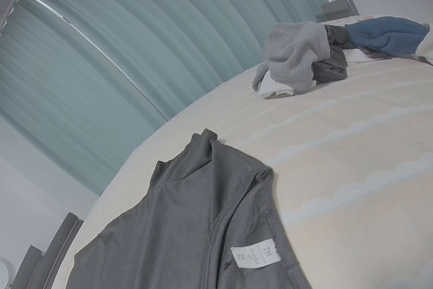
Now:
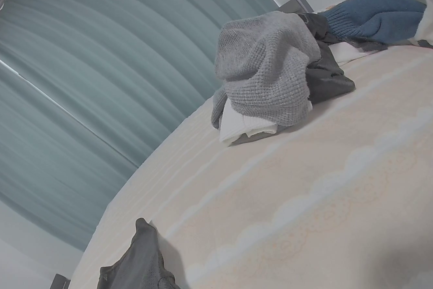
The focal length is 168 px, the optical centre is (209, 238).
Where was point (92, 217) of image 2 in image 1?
[113, 163]
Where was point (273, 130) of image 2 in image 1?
[291, 93]
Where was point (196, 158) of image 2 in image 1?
[238, 105]
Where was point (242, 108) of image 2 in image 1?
[275, 77]
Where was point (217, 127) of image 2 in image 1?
[256, 88]
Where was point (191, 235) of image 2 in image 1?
[237, 134]
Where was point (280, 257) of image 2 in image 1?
[283, 131]
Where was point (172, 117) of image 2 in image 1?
[209, 79]
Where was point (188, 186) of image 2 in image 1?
[233, 118]
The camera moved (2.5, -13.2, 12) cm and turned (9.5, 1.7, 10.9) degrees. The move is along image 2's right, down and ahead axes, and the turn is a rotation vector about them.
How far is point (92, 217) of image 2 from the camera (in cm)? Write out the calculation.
In image 1: (113, 163)
Lens distortion: too large to triangulate
Depth: about 171.8 cm
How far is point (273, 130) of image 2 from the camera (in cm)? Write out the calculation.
In image 1: (291, 93)
Lens distortion: too large to triangulate
Depth: about 14.9 cm
